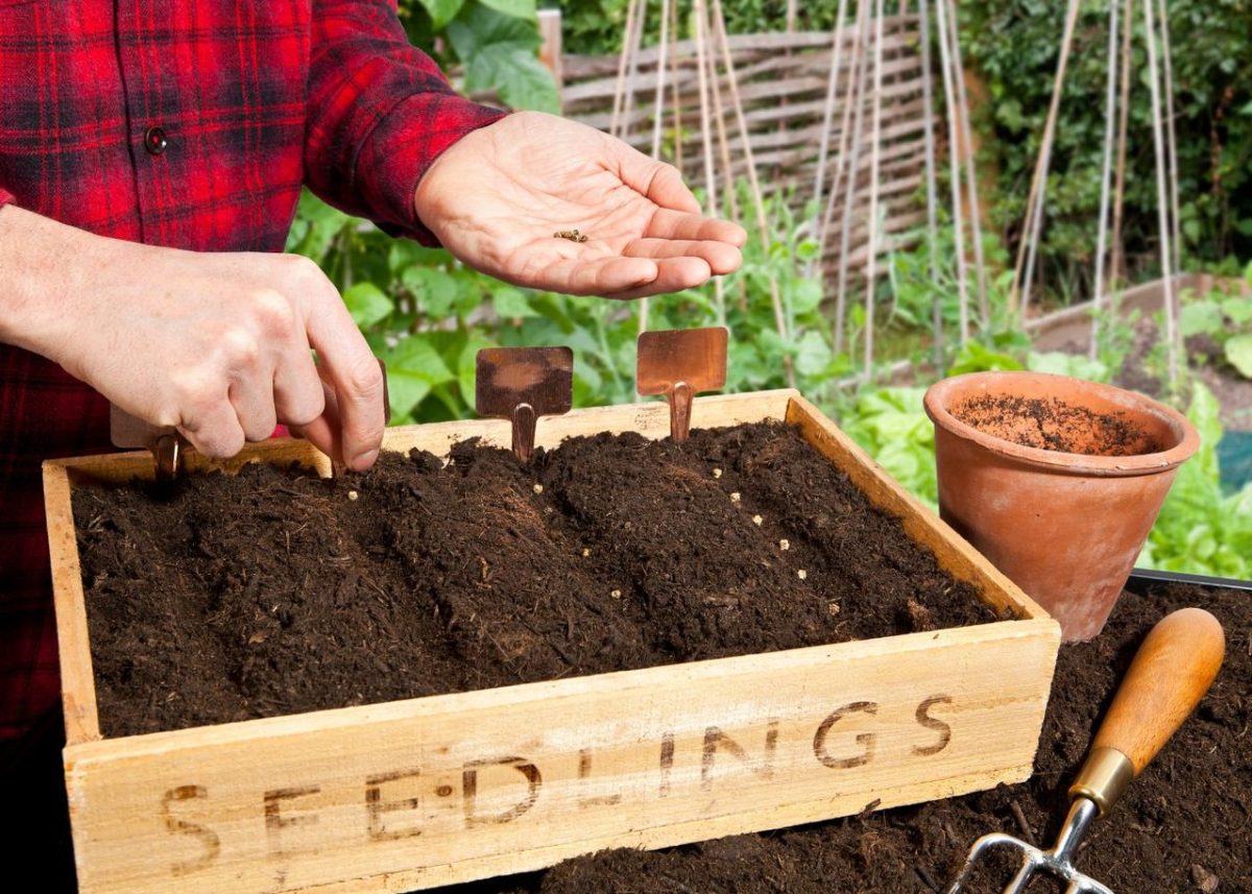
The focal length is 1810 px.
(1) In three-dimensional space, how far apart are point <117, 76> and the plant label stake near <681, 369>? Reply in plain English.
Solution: Around 35 centimeters.
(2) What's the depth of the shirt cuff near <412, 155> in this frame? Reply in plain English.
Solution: About 106 centimeters.
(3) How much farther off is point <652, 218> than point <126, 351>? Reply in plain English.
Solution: Estimated 24 centimeters.
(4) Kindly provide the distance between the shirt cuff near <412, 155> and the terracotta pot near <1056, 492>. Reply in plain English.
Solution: approx 42 centimeters
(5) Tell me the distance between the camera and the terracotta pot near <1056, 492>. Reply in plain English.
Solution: 93 centimeters from the camera.
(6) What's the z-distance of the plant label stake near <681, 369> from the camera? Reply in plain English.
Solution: Close to 103 centimeters.
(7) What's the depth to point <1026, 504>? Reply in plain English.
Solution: Its depth is about 94 centimeters.
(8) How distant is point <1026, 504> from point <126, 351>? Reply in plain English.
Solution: Best guess: 46 centimeters.
